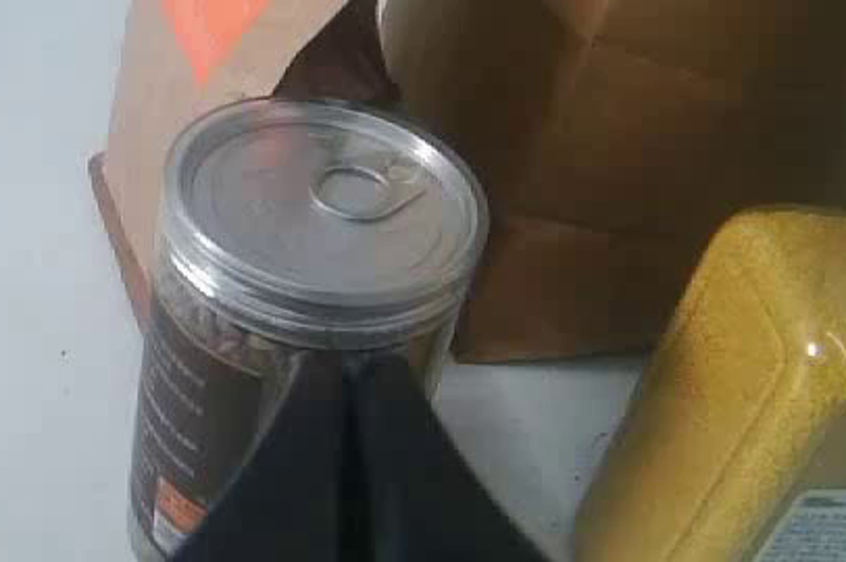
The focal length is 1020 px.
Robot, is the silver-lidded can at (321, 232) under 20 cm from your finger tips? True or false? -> True.
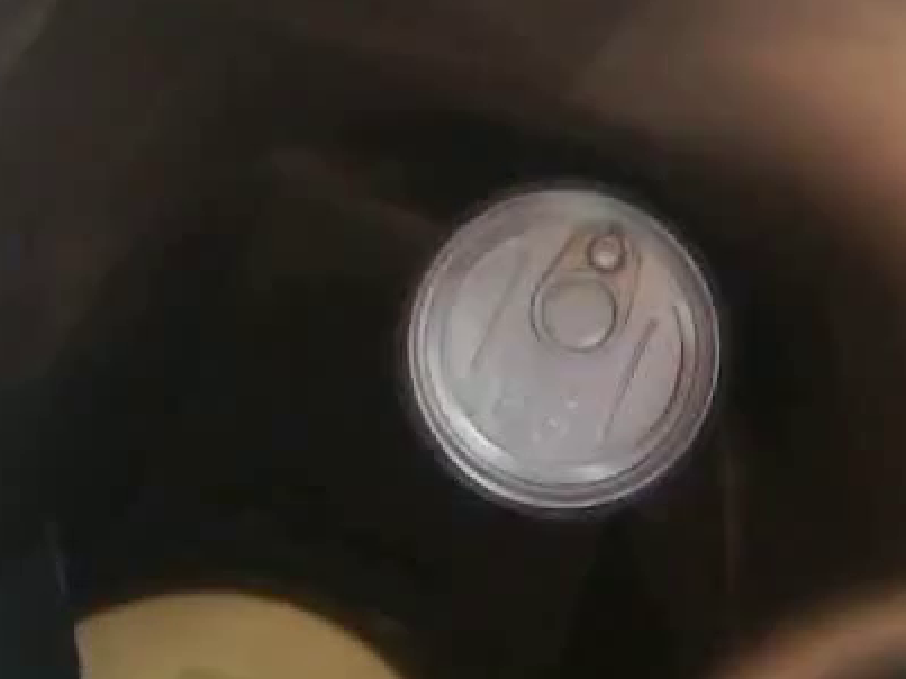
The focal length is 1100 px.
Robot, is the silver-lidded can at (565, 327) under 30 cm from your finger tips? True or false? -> True.
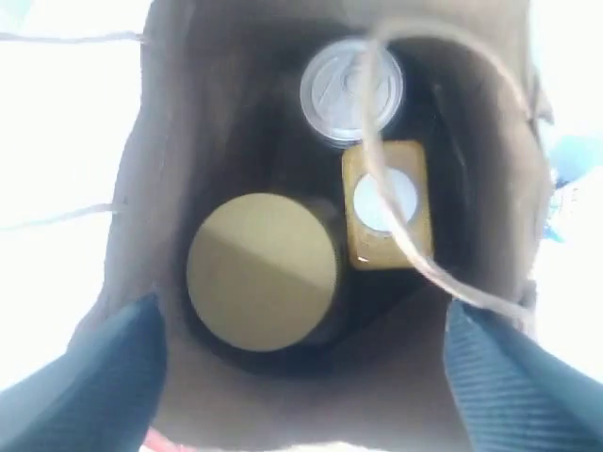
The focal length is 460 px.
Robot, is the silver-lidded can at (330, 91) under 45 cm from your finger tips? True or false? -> True.
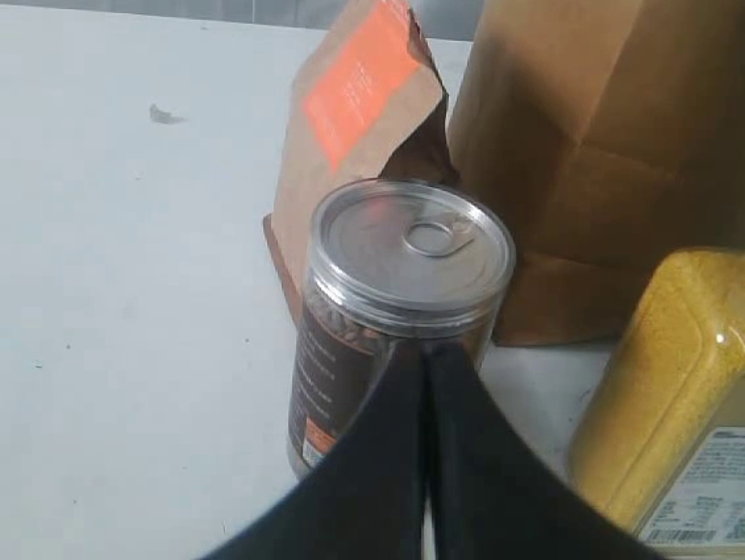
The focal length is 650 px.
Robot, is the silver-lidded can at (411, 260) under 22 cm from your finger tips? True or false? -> True.
